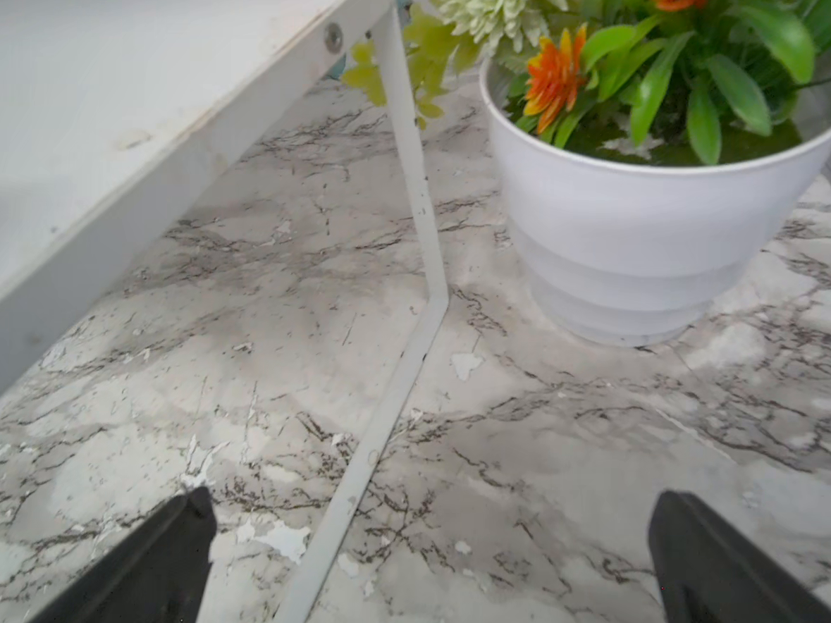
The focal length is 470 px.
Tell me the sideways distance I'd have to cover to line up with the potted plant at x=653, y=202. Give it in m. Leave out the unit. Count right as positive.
+0.07
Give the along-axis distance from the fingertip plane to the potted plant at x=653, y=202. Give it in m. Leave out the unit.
0.08
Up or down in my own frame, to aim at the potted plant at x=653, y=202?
up
